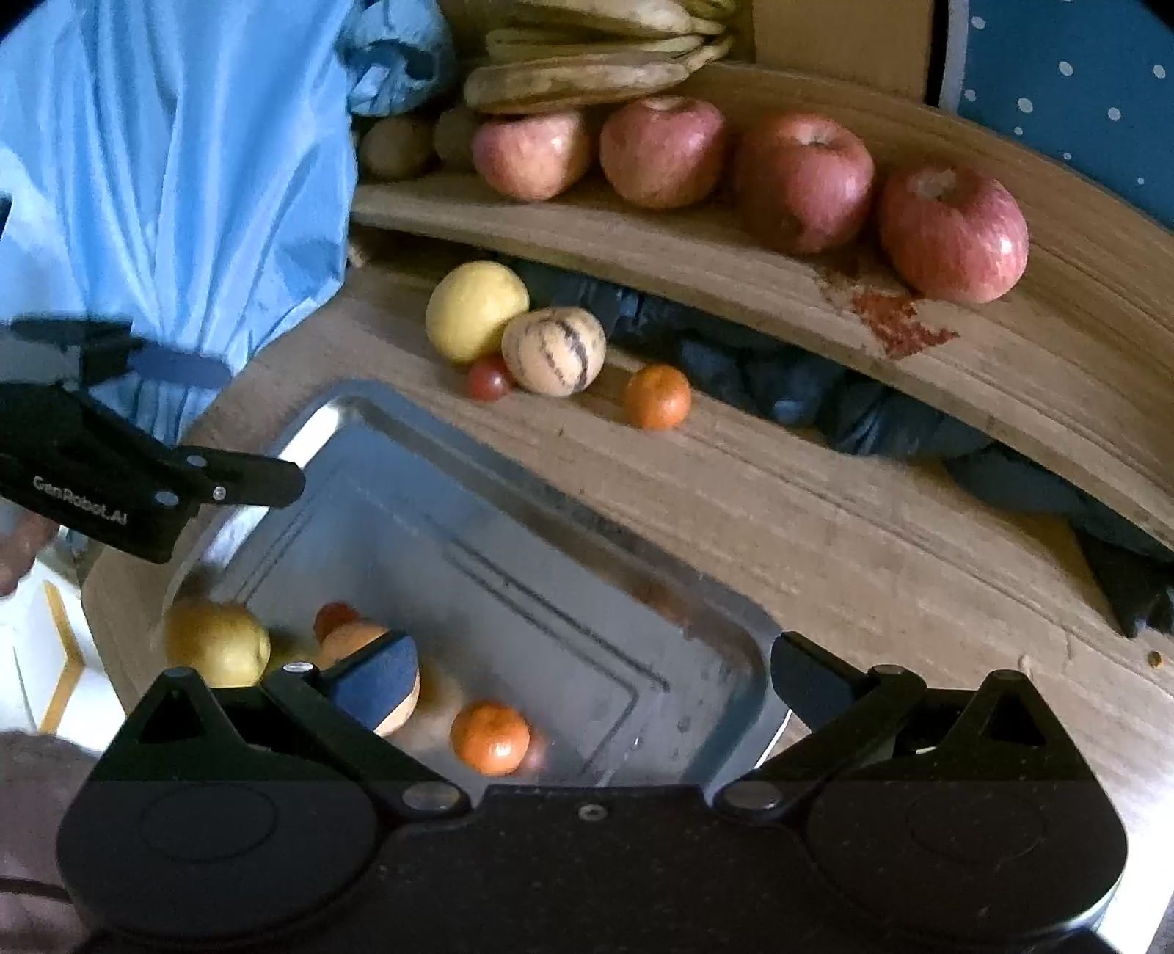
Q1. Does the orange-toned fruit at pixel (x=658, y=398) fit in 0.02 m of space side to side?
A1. no

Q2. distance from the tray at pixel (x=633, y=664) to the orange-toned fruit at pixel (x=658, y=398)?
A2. approximately 0.120 m

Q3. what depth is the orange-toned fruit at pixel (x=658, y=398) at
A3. approximately 0.250 m

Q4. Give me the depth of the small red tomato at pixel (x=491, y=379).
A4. approximately 0.281 m

